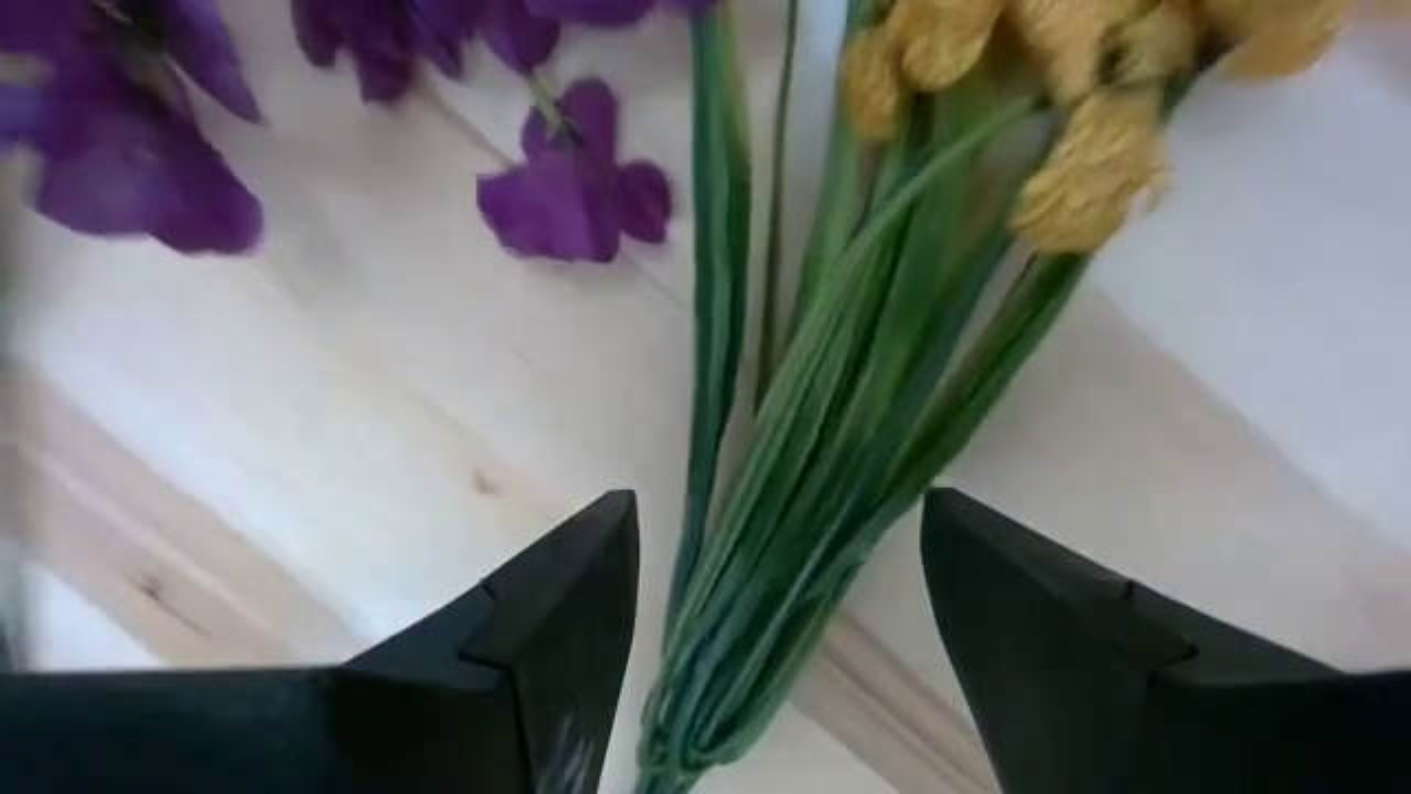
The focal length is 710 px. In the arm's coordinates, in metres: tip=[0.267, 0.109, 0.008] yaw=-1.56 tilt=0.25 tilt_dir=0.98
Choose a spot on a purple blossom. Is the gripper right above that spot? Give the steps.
Purple blossom: pixel (569, 199)
Where the gripper would land: (785, 516)
Offset right in the image ~ -0.037 m
Offset up in the image ~ 0.048 m
Image right, in the arm's axes = (cos(yaw), sin(yaw)) = (cos(-1.56), sin(-1.56)) = (0.011, -1.000)
Image up, in the arm's axes = (-sin(yaw), cos(yaw)) = (1.000, 0.011)
Move = offset right * image right + offset up * image up = -0.037 * (0.011, -1.000) + 0.048 * (1.000, 0.011) = (0.048, 0.038) m
New position = tip + move = (0.267, 0.109) + (0.048, 0.038) = (0.315, 0.147) m
Length of the move = sqrt(0.048**2 + 0.038**2) = 0.061 m
Lined up (within 0.02 m)? 0.061 >= 0.02, so no
